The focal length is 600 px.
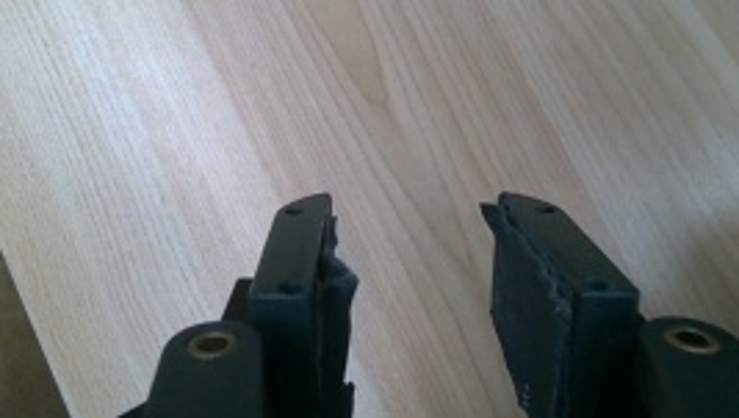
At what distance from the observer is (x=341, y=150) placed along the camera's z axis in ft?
0.56

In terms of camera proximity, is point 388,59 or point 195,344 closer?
point 195,344

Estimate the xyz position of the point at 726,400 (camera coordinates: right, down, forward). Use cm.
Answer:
(3.5, 1.9, 6.0)

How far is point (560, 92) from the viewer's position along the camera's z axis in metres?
0.17

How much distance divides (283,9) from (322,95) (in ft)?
0.10

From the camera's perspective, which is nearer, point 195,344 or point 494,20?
point 195,344

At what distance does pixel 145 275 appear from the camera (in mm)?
174

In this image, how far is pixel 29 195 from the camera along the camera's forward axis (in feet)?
0.59

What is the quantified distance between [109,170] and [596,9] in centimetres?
14.9

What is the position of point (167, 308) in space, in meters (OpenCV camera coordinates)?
(-0.058, 0.029, 0.172)

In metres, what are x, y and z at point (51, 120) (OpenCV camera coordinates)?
(-0.098, -0.027, 0.183)

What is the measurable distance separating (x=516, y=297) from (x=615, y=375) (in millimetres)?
22

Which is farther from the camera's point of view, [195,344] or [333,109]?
[333,109]

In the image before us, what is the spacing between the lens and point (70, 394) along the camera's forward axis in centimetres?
17.3

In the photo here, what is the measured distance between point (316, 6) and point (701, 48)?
109mm

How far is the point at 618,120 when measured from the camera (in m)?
0.16

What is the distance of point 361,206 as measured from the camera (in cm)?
16.9

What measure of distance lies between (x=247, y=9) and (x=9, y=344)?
12.8 cm

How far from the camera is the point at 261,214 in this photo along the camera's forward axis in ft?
0.56

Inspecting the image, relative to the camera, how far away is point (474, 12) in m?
0.17

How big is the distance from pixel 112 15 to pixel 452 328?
0.14 meters
